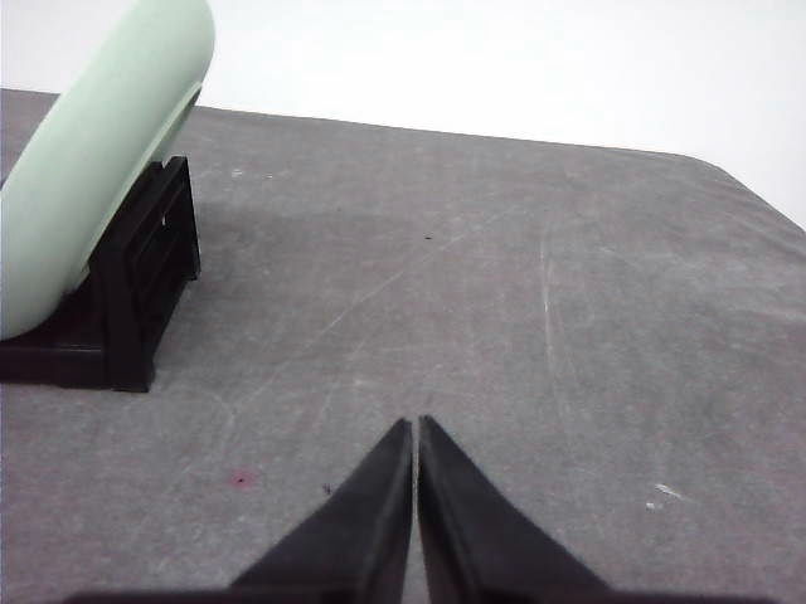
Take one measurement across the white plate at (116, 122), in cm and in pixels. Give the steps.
Actual span ~ 4.1 cm
Opposite edges: (39, 128), (128, 187)
Apparent span = sqrt((128 - 39)**2 + (187 - 128)**2) = 107 px
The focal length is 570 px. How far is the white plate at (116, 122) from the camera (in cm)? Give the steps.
Distance from the camera = focal length * actual span / apparent span = 570 * 4.1 / 107 = 21.8 cm
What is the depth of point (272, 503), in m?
0.24
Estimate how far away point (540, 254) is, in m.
0.46
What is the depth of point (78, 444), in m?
0.25
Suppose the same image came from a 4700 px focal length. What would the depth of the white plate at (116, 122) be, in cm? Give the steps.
Distance from the camera = focal length * actual span / apparent span = 4700 * 4.1 / 107 = 180.1 cm
